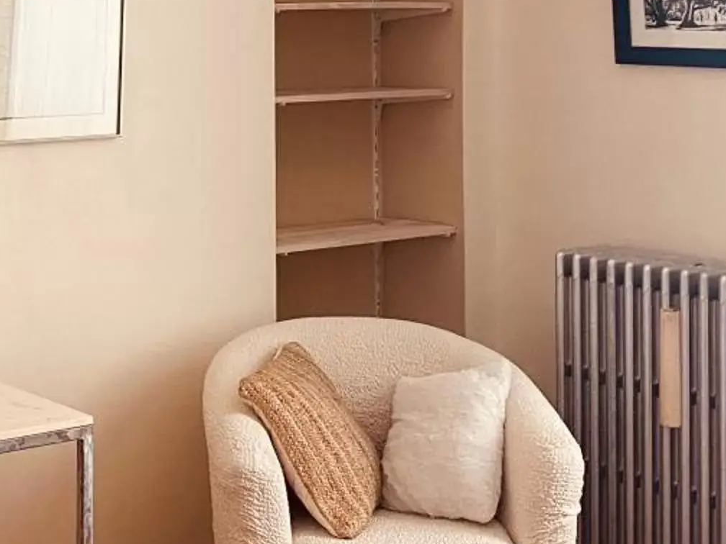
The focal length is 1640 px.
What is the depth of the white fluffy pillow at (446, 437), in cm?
368.2
